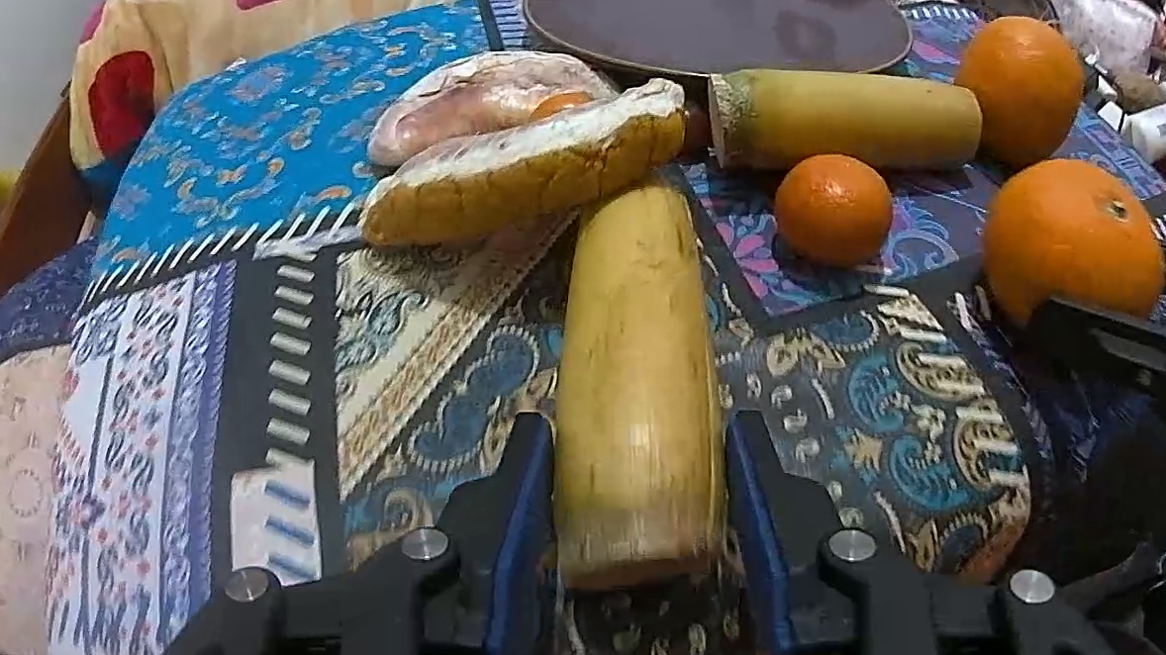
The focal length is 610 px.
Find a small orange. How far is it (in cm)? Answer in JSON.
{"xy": [831, 203], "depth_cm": 16.8}
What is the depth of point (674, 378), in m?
0.12
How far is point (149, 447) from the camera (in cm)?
13.1
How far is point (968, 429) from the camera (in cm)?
14.5
